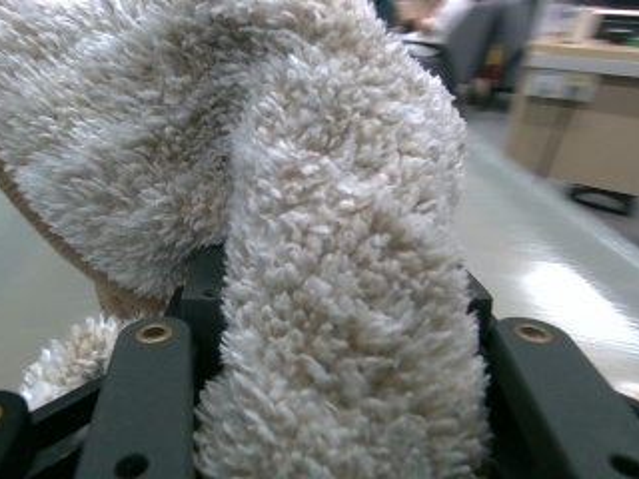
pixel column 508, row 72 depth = 3.42 metres
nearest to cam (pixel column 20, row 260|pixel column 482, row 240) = pixel column 20, row 260
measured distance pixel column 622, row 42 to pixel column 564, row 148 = 0.37 metres
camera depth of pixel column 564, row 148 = 1.49 metres
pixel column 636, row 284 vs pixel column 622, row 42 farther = pixel column 622, row 42
